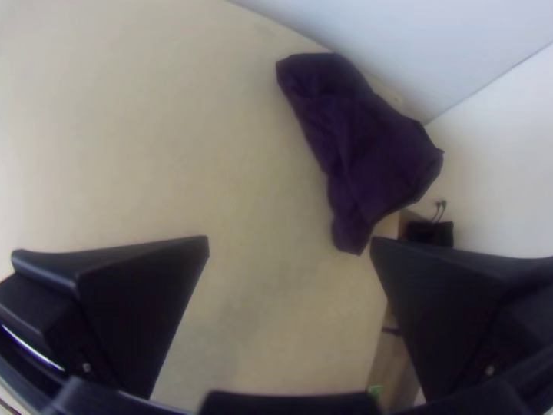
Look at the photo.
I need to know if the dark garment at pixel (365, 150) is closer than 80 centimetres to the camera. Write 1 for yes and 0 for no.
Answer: 1
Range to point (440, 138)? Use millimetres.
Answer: 739 millimetres
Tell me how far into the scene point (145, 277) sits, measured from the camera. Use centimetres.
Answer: 6.6 centimetres
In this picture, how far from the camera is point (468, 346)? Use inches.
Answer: 1.8 inches
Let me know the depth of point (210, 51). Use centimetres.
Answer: 33.2 centimetres
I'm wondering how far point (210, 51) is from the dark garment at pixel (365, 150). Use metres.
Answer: 0.264 metres
